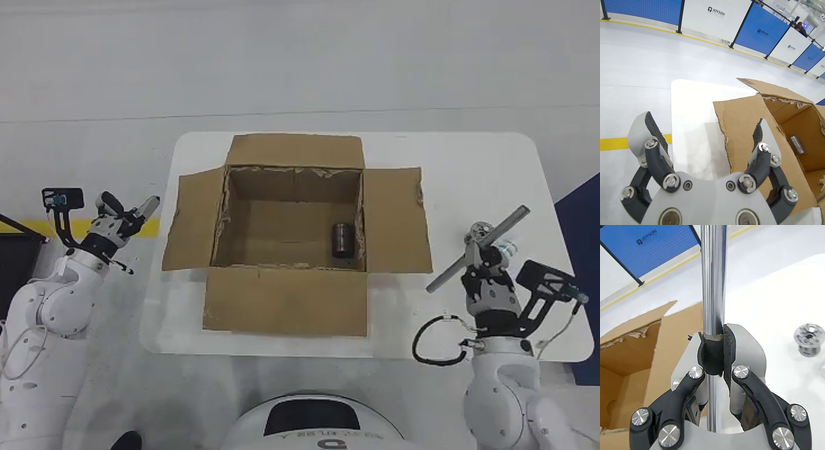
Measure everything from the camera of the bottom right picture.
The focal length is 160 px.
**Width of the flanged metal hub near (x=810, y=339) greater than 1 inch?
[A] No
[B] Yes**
B

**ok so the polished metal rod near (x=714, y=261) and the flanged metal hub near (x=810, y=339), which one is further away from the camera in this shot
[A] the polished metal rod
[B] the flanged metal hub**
B

